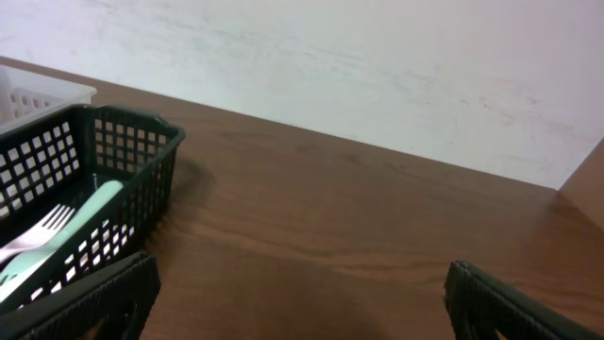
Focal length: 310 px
> Is the black basket at (89, 145) or the white fork at (44, 229) nearer my end effector?
[1] the white fork
[2] the black basket
[1]
